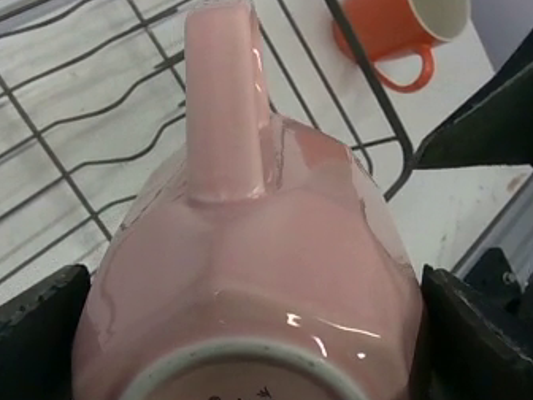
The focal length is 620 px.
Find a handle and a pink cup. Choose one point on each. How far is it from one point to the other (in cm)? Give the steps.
Handle: at (229, 99), depth ≈ 13.9 cm
Pink cup: at (249, 384), depth ≈ 10.8 cm
Gap in the image plane ≈ 5.5 cm
Depth gap = 13.9 − 10.8 = 3.1 cm
Distance = √(gap in the image plane² + depth gap²) = √(5.5² + 3.1²) = 6.3 cm
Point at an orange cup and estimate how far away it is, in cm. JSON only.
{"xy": [408, 8], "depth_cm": 49.5}
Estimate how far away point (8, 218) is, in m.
0.388
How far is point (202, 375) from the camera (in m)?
0.107
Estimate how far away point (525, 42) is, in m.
0.239
